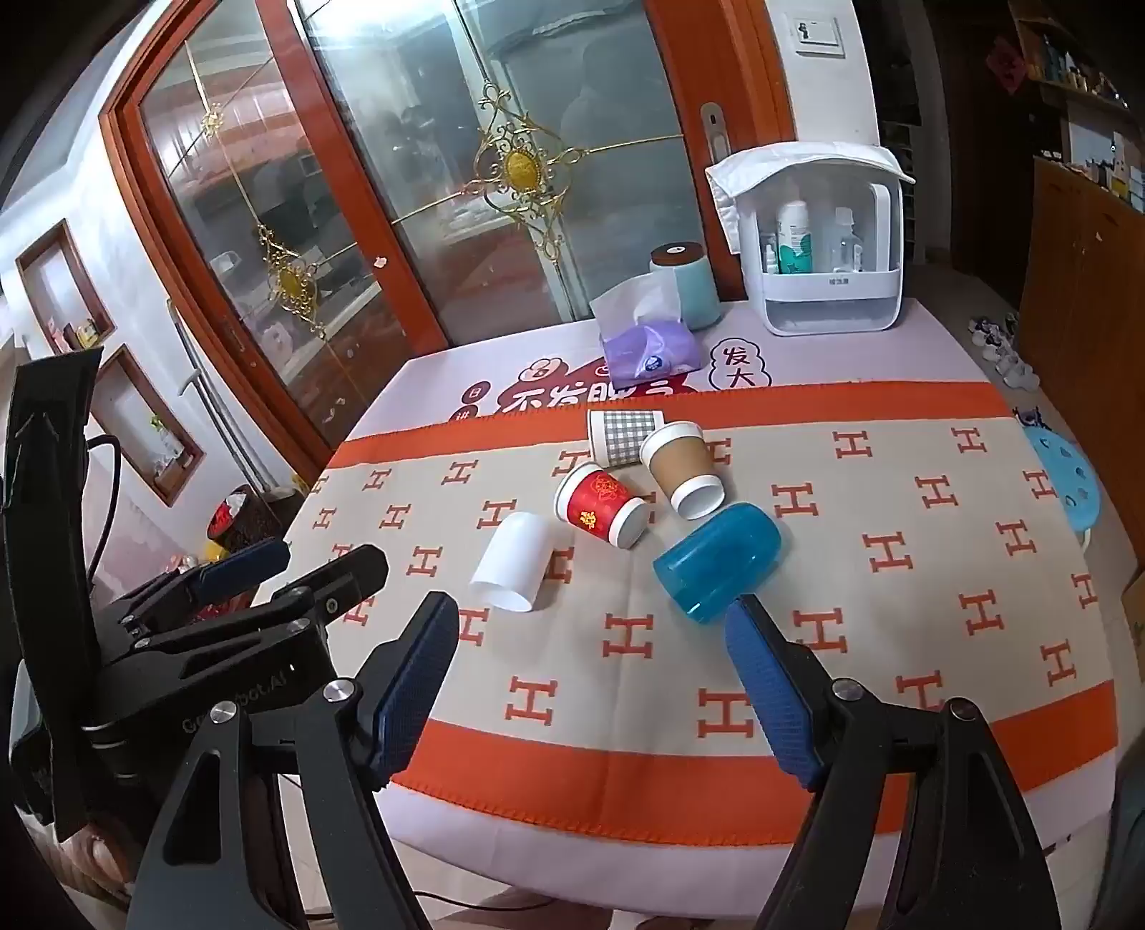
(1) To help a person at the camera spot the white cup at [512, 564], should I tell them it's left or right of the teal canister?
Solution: Left
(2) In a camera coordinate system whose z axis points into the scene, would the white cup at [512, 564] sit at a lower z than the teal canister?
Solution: Yes
